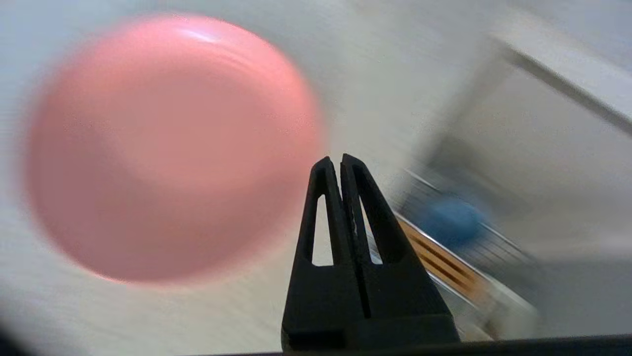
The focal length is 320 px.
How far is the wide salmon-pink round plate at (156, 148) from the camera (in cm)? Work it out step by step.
True size: about 20.0 cm
Edge pixels: (27, 154), (321, 142)
Size in the image = sqrt((321 - 27)^2 + (154 - 142)^2) = 294 px
Distance = focal length * true size / size in the image = 320 * 20.0 / 294 = 21.8 cm
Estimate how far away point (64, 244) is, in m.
0.203
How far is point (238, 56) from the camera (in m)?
0.251
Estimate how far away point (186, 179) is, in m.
0.234
